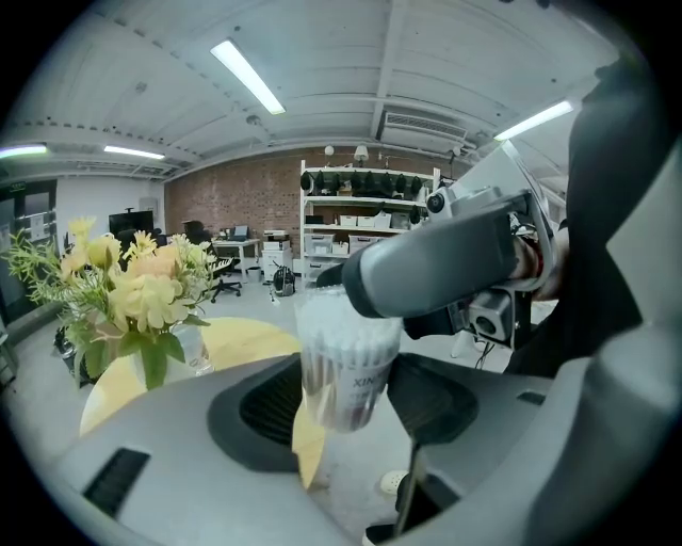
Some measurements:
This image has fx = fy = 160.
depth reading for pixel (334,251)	2.40 m
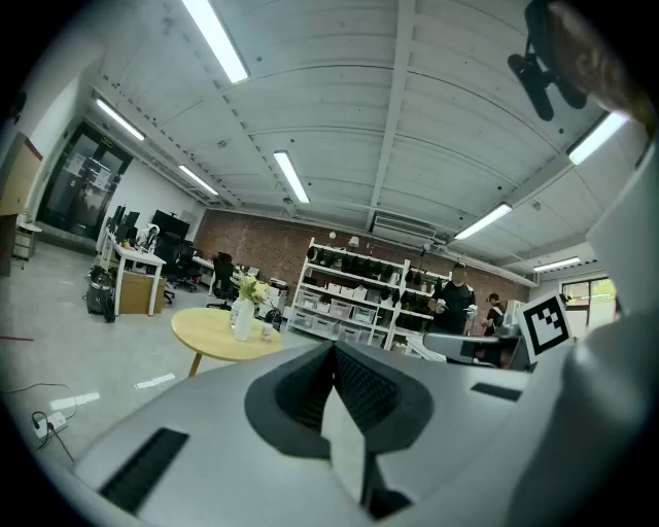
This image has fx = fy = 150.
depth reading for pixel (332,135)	1.62 m
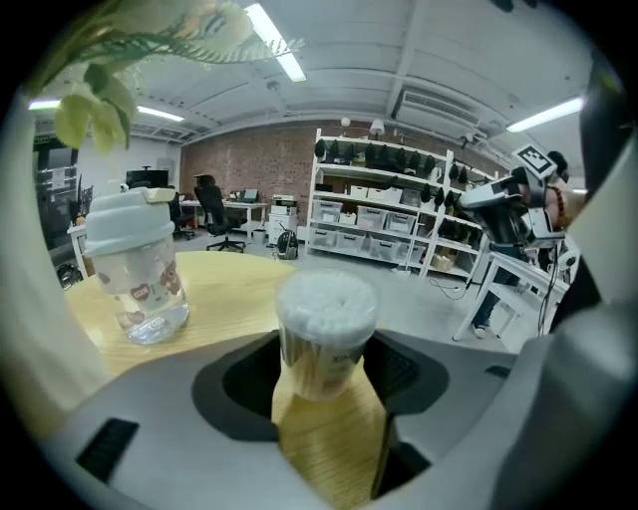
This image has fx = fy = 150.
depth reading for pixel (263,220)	3.02 m
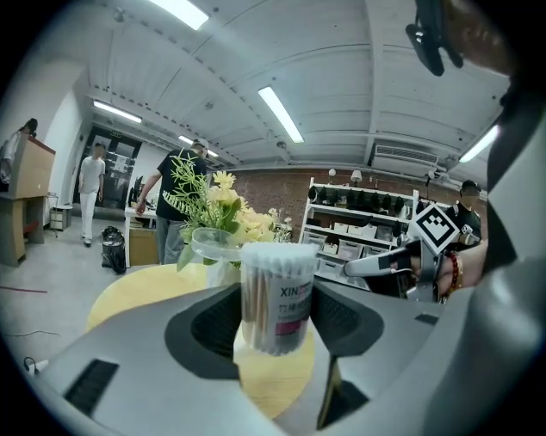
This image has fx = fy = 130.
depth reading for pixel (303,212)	3.20 m
